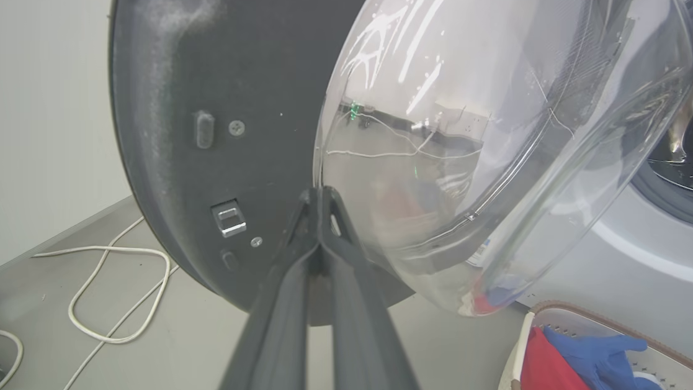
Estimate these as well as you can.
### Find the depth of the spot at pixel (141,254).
74.0 centimeters

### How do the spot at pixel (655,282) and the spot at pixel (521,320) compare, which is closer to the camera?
the spot at pixel (655,282)

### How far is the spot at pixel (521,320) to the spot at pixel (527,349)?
18.4 centimeters

